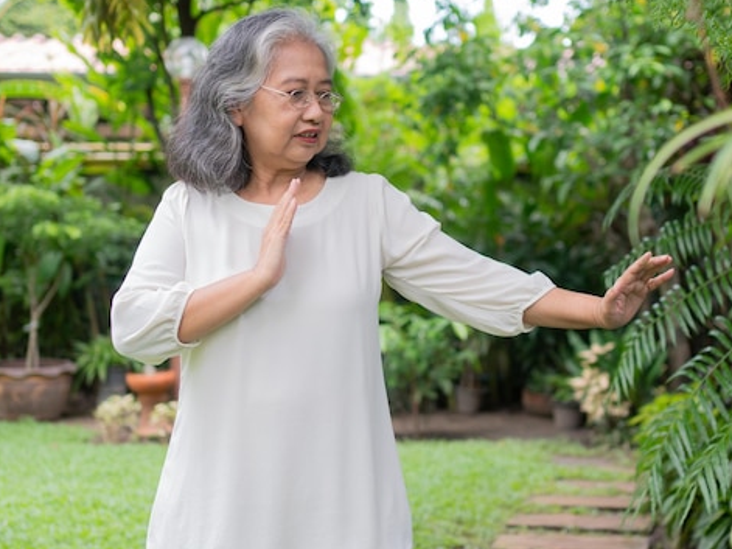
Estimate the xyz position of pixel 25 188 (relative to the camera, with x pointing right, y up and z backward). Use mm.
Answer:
(-2189, 550, -7632)

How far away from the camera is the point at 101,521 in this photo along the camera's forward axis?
16.1 feet

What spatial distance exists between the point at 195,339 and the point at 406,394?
566 cm

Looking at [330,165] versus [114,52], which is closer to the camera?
[330,165]

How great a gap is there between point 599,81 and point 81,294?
4169 millimetres

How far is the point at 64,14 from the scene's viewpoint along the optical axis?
15.0m

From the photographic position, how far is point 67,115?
32.7 ft

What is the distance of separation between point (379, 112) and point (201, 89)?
6435 millimetres

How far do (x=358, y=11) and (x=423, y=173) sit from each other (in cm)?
256

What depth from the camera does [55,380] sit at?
790cm

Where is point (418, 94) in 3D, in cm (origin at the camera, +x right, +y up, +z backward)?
(34, 114, -745)

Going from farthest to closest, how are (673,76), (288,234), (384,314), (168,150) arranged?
(384,314), (673,76), (168,150), (288,234)

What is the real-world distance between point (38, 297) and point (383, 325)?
2.42 metres

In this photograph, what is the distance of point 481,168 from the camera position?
8.55 metres

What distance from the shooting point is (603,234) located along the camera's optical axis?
7.96 metres

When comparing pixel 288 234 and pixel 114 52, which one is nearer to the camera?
pixel 288 234

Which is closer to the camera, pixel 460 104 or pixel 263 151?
pixel 263 151

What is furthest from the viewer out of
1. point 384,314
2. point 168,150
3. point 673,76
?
point 384,314

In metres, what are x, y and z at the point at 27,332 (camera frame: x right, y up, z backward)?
(-2.47, -0.42, -8.64)

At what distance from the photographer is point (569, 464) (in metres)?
6.44

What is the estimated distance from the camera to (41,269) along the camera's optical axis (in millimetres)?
7891

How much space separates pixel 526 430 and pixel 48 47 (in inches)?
278

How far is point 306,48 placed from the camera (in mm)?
2292
